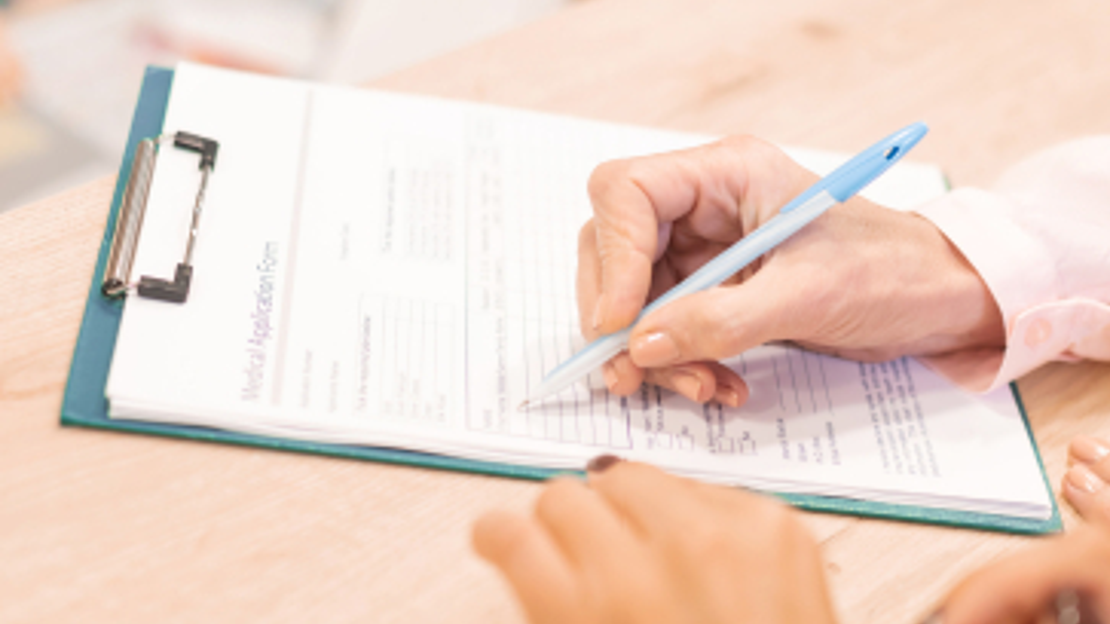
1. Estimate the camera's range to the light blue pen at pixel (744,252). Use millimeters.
591 millimeters.
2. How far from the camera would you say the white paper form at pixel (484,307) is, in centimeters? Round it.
61 centimeters.
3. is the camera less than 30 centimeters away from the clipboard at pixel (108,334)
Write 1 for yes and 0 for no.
0
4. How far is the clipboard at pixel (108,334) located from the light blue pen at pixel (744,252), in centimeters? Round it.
18 centimeters.
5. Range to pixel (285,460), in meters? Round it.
0.56 meters.
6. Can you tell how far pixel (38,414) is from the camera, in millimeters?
555 millimeters.
